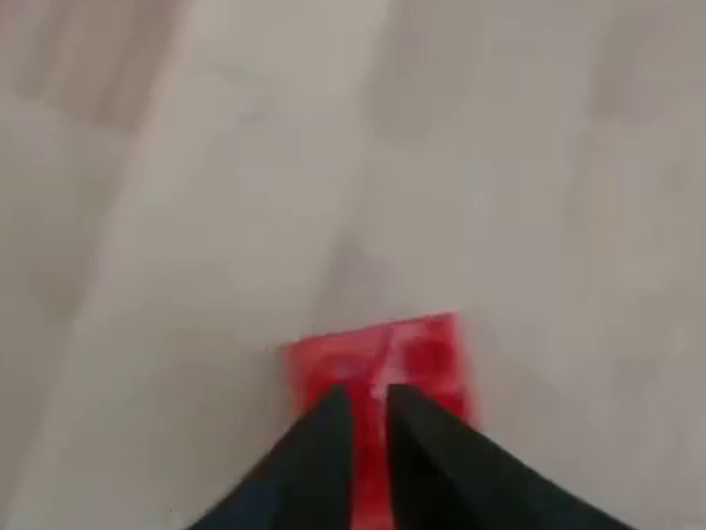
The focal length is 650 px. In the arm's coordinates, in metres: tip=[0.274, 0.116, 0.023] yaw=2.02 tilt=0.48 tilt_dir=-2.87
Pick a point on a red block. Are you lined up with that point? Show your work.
Red block: pixel (409, 353)
Where the gripper would land: (346, 405)
Error right in the image ≈ 0.009 m
Error up in the image ≈ 0.010 m
Image right, in the arm's axes = (cos(yaw), sin(yaw)) = (cos(2.02), sin(2.02)) = (-0.434, 0.901)
Image up, in the arm's axes = (-sin(yaw), cos(yaw)) = (-0.901, -0.434)
Move = error right × image right + error up × image up = 0.009 × (-0.434, 0.901) + 0.010 × (-0.901, -0.434) = (-0.013, 0.004) m
Goal = tip + move = (0.274, 0.116) + (-0.013, 0.004) = (0.261, 0.120) m
Length of the move = √((-0.013)² + 0.004²) = 0.014 m
Lined up (within 0.02 m)? 0.014 < 0.02, so yes
